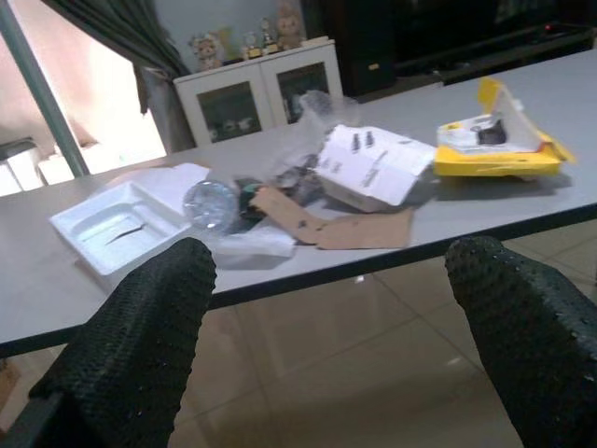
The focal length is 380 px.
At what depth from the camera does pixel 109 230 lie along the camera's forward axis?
0.450 metres

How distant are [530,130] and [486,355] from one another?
15.00 inches

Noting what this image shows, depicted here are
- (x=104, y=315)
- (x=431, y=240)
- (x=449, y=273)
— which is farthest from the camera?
(x=431, y=240)

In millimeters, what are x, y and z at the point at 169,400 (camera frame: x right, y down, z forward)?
(-25, 33, 71)

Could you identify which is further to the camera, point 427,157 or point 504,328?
point 427,157

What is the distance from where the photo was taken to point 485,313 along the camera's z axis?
0.084m

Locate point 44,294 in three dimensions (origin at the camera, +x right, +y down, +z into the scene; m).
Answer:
(-0.278, 0.077, 0.408)

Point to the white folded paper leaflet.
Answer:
[368, 165]

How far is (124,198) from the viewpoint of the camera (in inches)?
18.64

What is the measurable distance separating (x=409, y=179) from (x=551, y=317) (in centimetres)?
32.8

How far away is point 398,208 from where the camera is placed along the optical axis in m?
0.399

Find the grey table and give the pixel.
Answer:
[578, 111]

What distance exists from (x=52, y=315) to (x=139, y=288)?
368 millimetres

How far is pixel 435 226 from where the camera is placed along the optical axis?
1.173 feet

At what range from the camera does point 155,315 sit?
68mm

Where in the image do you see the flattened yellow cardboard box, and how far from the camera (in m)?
[494, 148], 0.406 m

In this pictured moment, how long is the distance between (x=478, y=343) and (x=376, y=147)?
348 millimetres

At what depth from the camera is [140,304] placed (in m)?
0.068

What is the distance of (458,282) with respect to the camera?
0.317 ft
